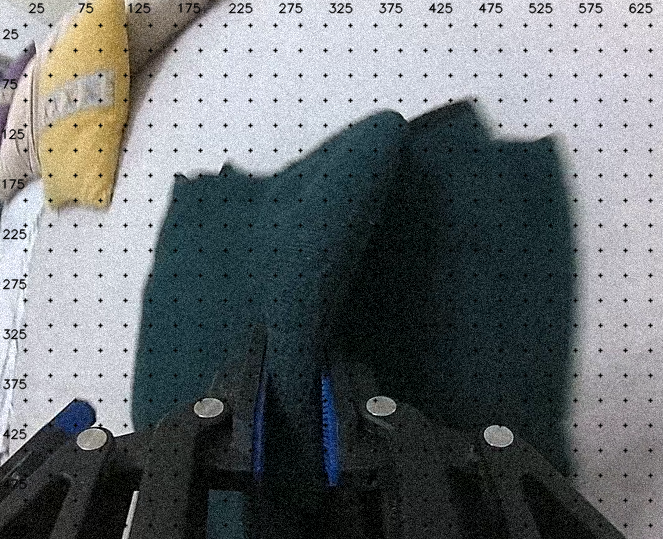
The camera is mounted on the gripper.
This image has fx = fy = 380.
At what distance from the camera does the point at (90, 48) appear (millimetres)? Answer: approx. 427 millimetres
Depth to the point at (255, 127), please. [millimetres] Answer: approx. 303 millimetres
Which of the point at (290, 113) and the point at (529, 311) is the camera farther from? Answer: the point at (290, 113)
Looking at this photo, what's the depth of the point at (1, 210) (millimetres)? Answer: approx. 1016 millimetres
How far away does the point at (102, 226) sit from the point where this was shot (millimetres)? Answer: approx. 477 millimetres
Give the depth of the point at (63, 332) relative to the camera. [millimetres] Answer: approx. 480 millimetres
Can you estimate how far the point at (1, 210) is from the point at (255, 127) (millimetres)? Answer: approx. 1372 millimetres
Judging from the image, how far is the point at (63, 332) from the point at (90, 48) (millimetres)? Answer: approx. 454 millimetres
